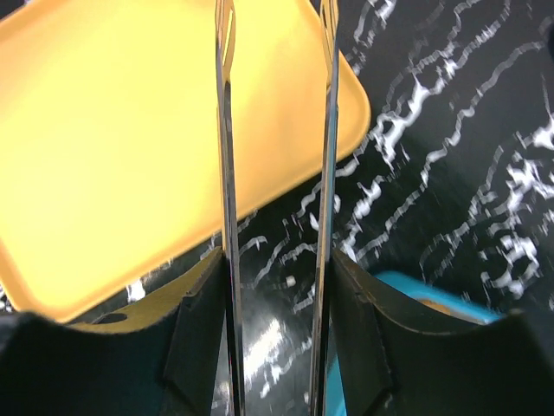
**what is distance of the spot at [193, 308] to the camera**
The spot at [193, 308] sits about 90 millimetres away.

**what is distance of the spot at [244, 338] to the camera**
The spot at [244, 338] sits about 259 millimetres away.

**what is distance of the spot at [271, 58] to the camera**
The spot at [271, 58] sits about 256 millimetres away.

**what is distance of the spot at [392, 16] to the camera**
The spot at [392, 16] sits about 253 millimetres away.

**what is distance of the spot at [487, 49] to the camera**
The spot at [487, 49] sits about 250 millimetres away.

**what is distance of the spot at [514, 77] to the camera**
The spot at [514, 77] sits about 249 millimetres away.

